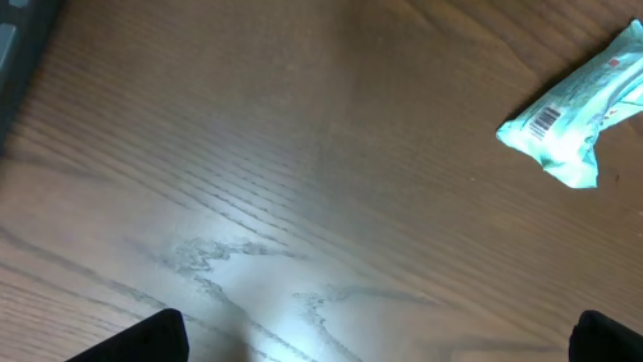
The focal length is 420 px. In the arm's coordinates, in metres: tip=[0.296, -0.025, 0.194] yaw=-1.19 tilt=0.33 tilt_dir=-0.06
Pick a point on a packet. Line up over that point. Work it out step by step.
Packet: pixel (628, 82)
Spot straight below the gripper: (334, 188)
Gap right in the image ≈ 0.183 m
Gap up in the image ≈ 0.075 m
Image right, in the arm's axes = (cos(yaw), sin(yaw)) = (cos(-1.19), sin(-1.19)) = (0.372, -0.928)
Image up, in the arm's axes = (-sin(yaw), cos(yaw)) = (0.928, 0.372)
Move = gap right * image right + gap up * image up = 0.183 * (0.372, -0.928) + 0.075 * (0.928, 0.372) = (0.138, -0.142) m
Target = tip + move = (0.296, -0.025) + (0.138, -0.142) = (0.434, -0.167) m
Length of the move = sqrt(0.138^2 + (-0.142)^2) = 0.198 m
Lined up to begin with (within 0.02 m)? 0.198 >= 0.02, so no
